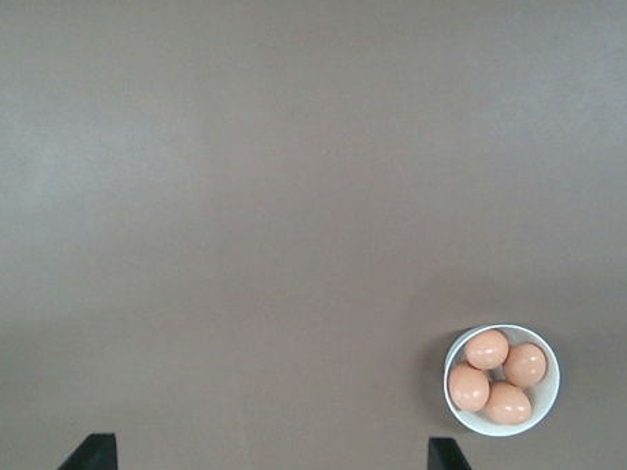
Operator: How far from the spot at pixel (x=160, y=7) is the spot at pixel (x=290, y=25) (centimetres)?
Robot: 13.5
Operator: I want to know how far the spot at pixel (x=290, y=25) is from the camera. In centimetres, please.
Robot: 55.1
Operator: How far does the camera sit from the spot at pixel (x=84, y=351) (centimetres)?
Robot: 58.1
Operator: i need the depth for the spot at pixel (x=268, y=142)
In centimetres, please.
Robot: 56.1
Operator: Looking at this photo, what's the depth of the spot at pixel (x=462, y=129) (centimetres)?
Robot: 55.7
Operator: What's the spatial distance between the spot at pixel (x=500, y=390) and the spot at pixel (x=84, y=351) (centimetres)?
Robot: 45.0
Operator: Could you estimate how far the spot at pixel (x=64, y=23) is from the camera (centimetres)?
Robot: 55.4
